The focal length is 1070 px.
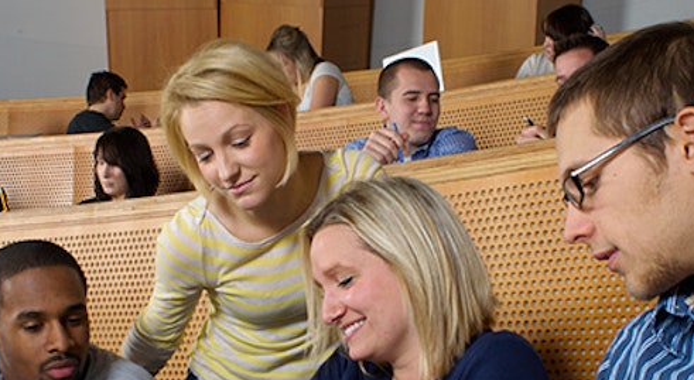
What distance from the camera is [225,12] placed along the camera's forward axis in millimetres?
7479

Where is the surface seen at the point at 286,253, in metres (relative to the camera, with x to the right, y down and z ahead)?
(-0.10, 0.11, 1.82)

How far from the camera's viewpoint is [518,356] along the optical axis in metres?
1.33

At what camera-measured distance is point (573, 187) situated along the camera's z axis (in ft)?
3.43

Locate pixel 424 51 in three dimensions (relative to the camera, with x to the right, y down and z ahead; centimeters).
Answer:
(27, -48, 369)

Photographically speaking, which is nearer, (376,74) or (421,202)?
(421,202)

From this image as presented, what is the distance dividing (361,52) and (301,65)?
89.5 inches

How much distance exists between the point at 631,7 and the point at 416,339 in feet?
17.6

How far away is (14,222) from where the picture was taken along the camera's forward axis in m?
2.64

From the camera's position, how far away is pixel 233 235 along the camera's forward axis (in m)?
1.84

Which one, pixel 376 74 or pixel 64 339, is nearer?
pixel 64 339

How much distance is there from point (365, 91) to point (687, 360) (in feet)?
15.9

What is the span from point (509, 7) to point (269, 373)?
497cm

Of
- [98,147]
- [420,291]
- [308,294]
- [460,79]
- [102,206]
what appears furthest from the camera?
[460,79]

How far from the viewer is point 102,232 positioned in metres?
2.50

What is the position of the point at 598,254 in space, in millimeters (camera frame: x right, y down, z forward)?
(253, 65, 1060)

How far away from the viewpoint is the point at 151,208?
243cm

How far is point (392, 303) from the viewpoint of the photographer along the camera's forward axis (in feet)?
4.62

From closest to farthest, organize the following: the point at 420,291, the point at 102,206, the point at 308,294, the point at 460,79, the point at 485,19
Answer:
the point at 420,291
the point at 308,294
the point at 102,206
the point at 460,79
the point at 485,19

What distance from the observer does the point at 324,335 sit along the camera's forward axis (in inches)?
69.3

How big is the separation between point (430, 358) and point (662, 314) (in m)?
0.36

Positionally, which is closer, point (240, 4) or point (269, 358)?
point (269, 358)

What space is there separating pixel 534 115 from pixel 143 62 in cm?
407
